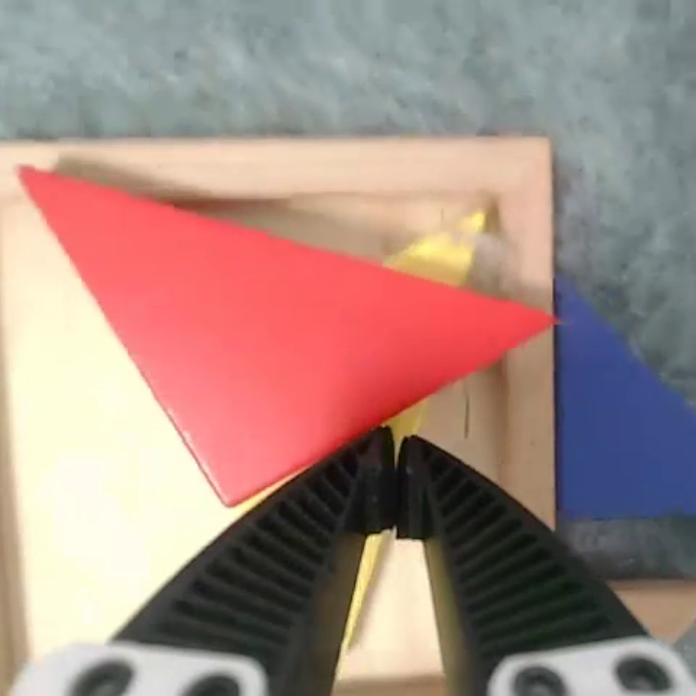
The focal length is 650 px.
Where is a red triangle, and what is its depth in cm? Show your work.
Location: (276, 347)
Edges: (217, 490), (288, 241)
Span in pixels = √((288 − 217)² + (490 − 241)²) = 259 px
Physical span ≈ 4.6 cm
Depth = focal length × physical span ÷ span in pixels = 650 × 4.6 ÷ 259 = 11.5 cm
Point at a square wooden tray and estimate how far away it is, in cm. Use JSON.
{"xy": [89, 500], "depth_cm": 13.3}
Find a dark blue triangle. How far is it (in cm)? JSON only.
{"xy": [637, 453], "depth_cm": 13.2}
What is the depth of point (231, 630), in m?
0.080
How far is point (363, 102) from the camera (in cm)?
13.0
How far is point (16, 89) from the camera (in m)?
0.126
